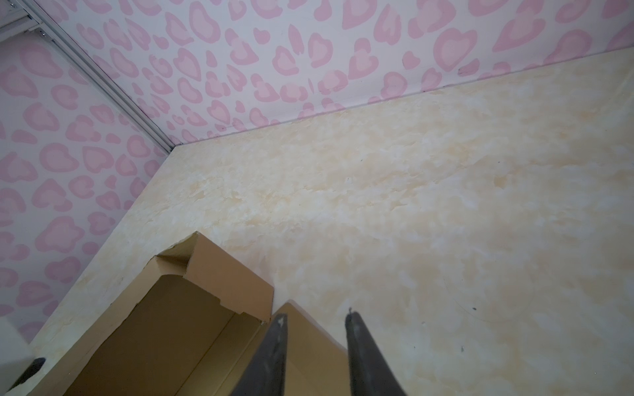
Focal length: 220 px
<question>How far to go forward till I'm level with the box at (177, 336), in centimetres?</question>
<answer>About 11.3cm, forward only.</answer>
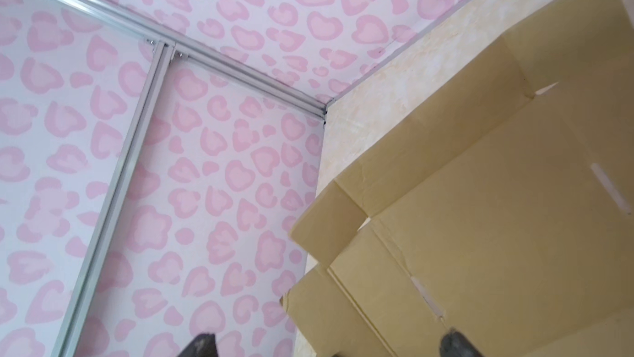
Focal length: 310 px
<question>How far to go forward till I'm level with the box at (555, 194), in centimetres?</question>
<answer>About 11.9cm, forward only.</answer>
